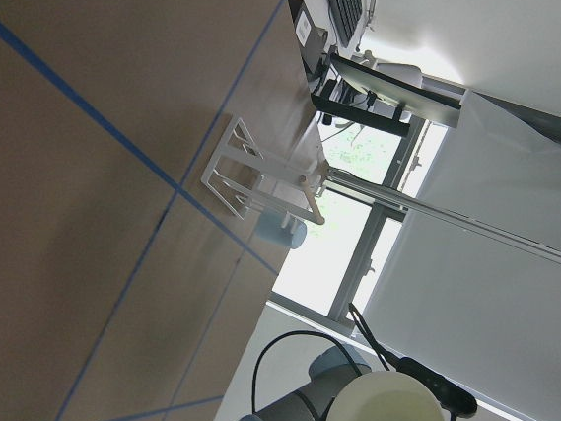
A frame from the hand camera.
Q: what's the real distance the point at (34, 349) to the point at (209, 201)
Report lengths in inches.
A: 14.9 inches
Q: Is the point at (403, 314) more in the foreground than the point at (327, 17)? (Y/N)
A: N
Q: Figure out whether the point at (494, 228) or the point at (71, 205) is nearer the camera.
A: the point at (71, 205)
Q: is the camera less than 33 inches away from the point at (34, 349)
(Y/N)
A: Y
Q: What depth does the camera see the point at (1, 220) at in inches?
A: 18.0 inches
Q: please estimate depth for the point at (209, 201)
Report lengths in inches.
A: 33.4 inches
Q: If you measured straight from the point at (71, 205) to the point at (403, 314) with a ruler, what would you get in inches?
A: 91.2 inches
Q: how far is the point at (494, 228) from the point at (327, 17) in real life
Report lengths in inches.
A: 31.6 inches
